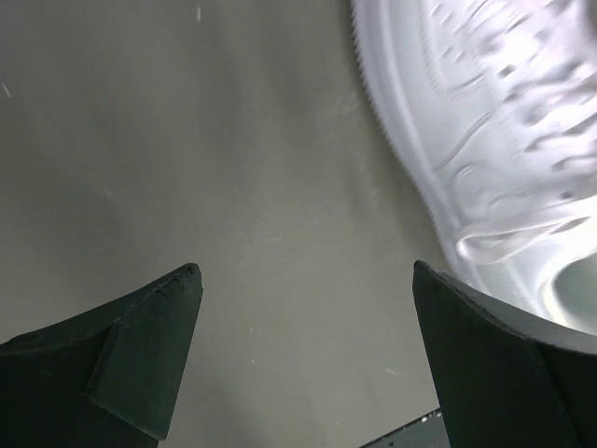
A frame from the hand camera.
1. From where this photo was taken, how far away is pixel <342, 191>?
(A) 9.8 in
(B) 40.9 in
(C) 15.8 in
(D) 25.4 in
(A) 9.8 in
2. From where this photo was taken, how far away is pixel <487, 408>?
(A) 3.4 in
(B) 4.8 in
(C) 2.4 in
(A) 3.4 in
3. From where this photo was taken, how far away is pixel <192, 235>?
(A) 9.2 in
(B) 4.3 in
(A) 9.2 in
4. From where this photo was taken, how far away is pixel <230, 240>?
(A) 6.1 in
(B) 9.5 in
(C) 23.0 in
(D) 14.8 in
(B) 9.5 in
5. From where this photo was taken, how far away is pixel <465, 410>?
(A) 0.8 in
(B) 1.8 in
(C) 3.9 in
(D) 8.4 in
(C) 3.9 in
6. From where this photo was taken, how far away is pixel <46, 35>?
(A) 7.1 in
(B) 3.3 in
(A) 7.1 in
